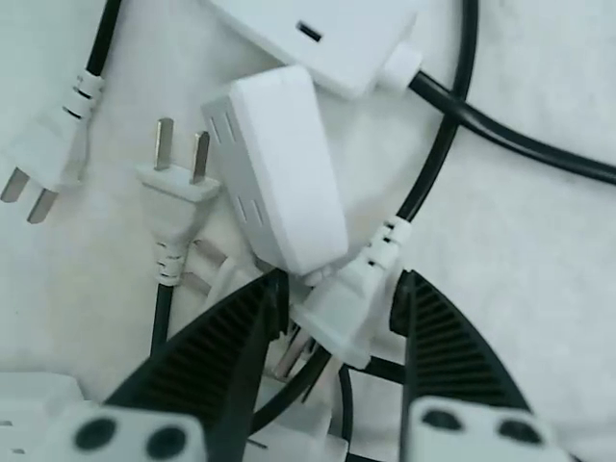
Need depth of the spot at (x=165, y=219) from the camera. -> approximately 14.8cm
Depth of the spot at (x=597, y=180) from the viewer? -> approximately 11.2cm
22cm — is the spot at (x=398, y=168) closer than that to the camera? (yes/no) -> yes
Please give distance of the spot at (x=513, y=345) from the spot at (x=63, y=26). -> approximately 17.5cm
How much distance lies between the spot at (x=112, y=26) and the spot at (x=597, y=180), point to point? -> approximately 14.8cm
